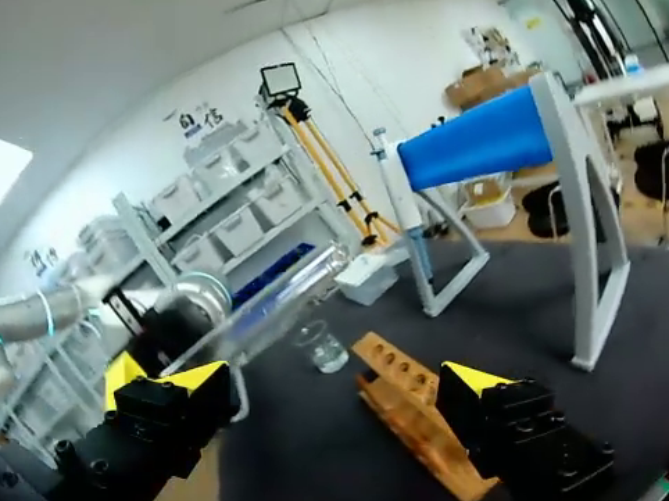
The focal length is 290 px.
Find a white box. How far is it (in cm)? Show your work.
Pixel: (239, 231)
Opposite edges: (223, 243), (256, 220)
Span in pixels = √((256 - 223)² + (243 - 220)²) = 40 px
True span ≈ 25.2 cm
Depth = focal length · true span / span in pixels = 290 · 25.2 / 40 = 182.7 cm
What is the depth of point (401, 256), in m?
0.699
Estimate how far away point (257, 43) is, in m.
2.186
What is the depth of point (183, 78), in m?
2.016
